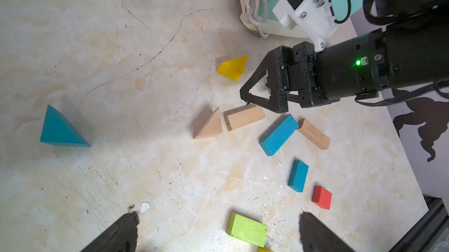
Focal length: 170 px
- Tell me whether the teal wedge at 60,130 is left or right of the end effector.
= left
- Ignoring left-right and up-down, how far ahead of the fingers along the gripper's axis is the teal wedge at 60,130 in inches? Round it. Leave out the unit.
= 4
